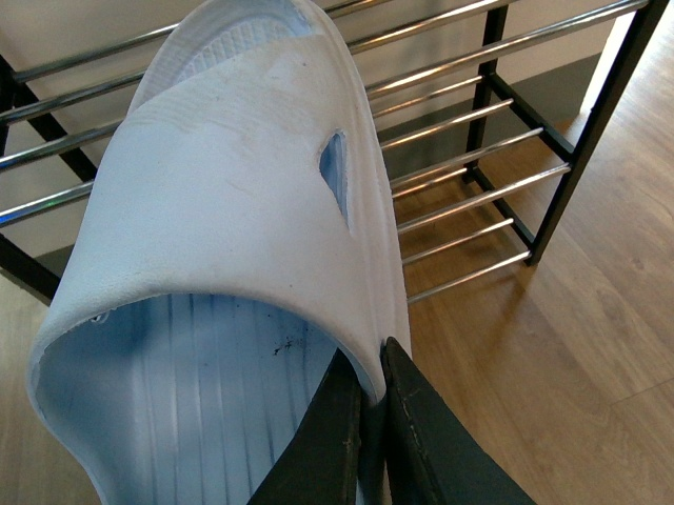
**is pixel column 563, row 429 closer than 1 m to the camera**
Yep.

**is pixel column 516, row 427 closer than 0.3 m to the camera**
Nope.

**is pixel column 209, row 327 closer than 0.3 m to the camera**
Yep.

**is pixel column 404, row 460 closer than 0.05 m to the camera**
Nope.

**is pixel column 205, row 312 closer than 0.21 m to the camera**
Yep.

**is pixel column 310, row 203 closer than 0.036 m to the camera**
Nope.

